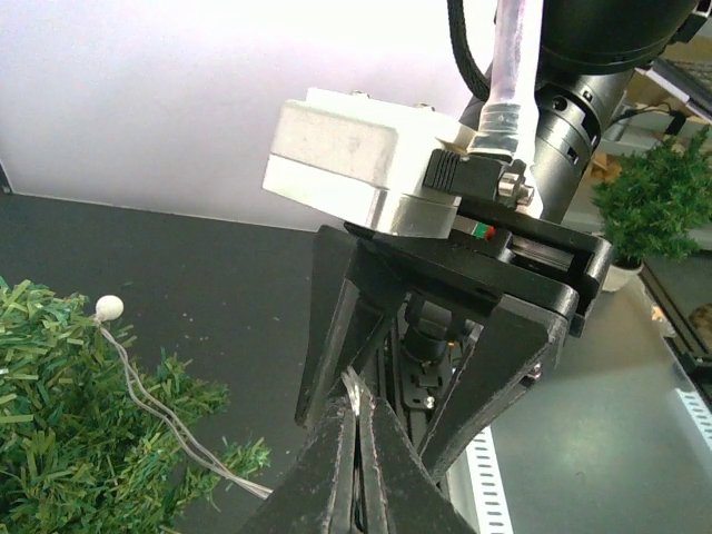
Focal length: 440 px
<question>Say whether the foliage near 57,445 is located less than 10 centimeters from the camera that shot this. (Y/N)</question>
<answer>N.</answer>
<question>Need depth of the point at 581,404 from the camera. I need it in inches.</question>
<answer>25.3 inches.</answer>
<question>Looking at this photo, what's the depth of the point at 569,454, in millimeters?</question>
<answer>579 millimeters.</answer>
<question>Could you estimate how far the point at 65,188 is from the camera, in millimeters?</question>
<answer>834 millimeters.</answer>
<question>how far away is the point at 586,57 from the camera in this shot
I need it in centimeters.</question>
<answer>14.1 centimeters.</answer>
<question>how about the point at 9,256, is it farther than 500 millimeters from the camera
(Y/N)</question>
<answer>Y.</answer>
